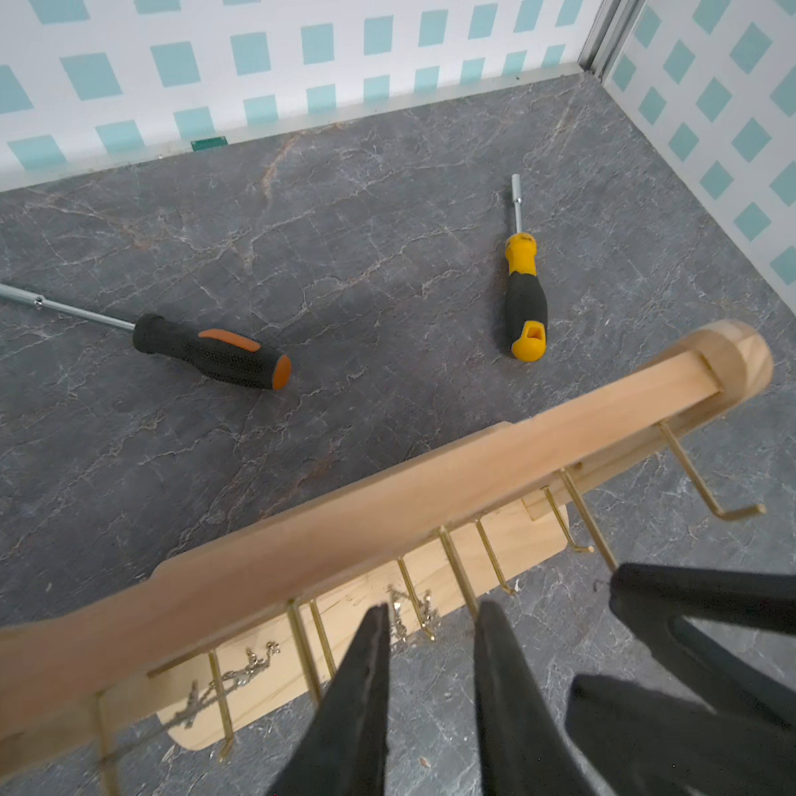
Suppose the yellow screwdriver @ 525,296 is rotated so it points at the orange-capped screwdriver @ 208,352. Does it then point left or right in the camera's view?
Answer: left
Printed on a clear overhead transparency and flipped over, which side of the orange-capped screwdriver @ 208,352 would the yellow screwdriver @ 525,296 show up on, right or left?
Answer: left
